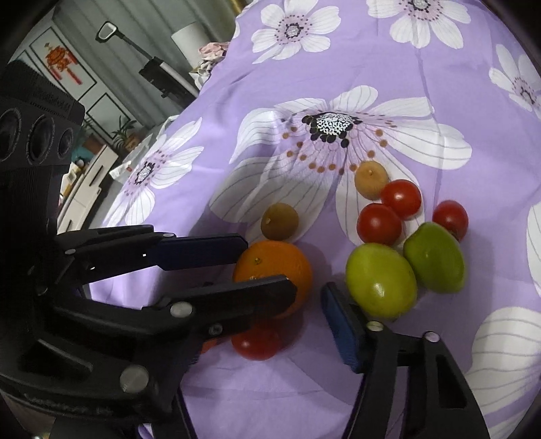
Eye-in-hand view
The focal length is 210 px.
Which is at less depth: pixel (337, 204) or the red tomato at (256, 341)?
The red tomato at (256, 341).

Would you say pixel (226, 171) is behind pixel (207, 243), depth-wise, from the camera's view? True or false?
True.

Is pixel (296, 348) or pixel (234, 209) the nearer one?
Pixel (296, 348).

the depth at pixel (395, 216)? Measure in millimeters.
108 millimetres.

